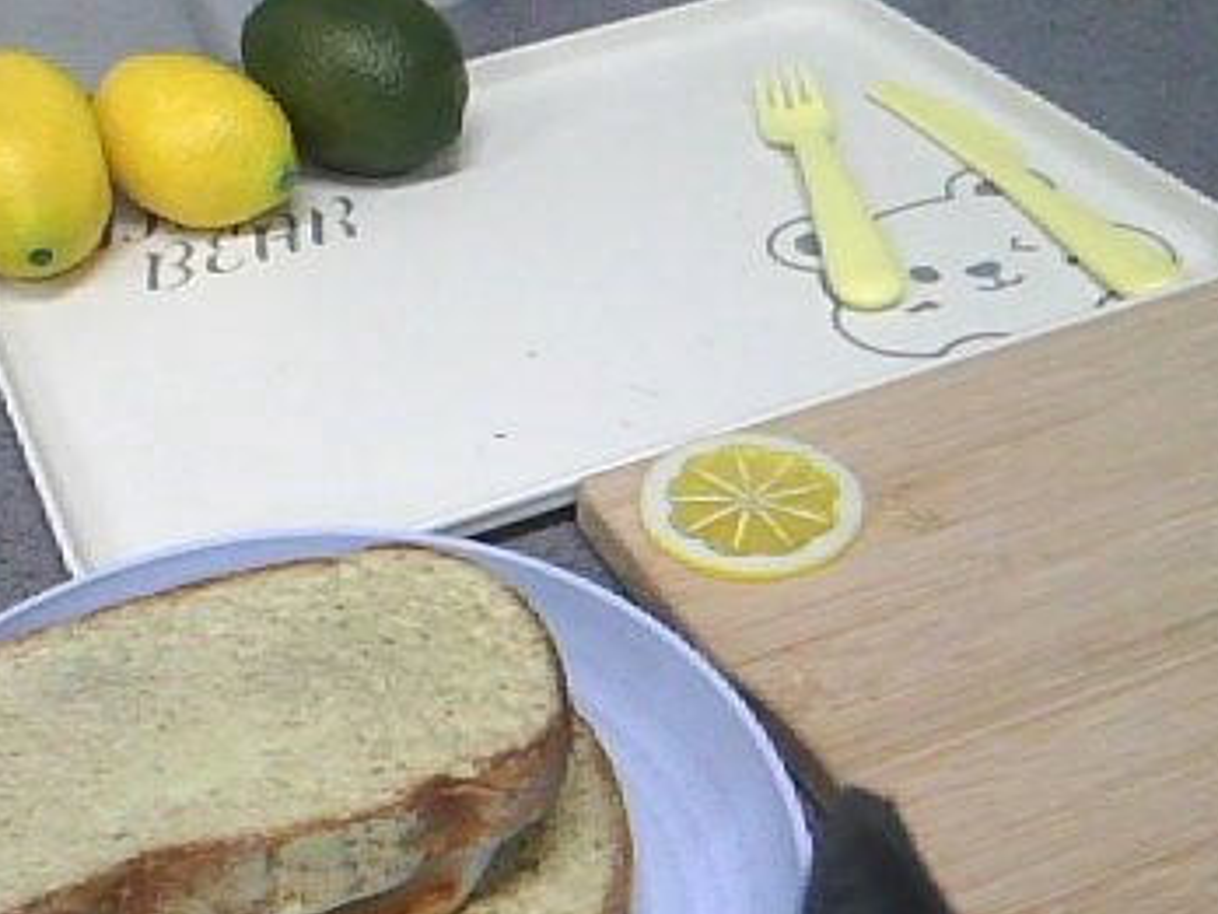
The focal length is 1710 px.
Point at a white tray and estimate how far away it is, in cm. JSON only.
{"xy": [428, 348], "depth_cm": 55.1}
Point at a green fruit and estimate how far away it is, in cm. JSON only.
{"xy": [358, 57], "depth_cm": 59.8}
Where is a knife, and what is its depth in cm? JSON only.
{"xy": [1121, 257], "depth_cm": 53.8}
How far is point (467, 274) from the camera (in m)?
0.581
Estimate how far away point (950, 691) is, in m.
0.397
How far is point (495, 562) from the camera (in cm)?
42.8
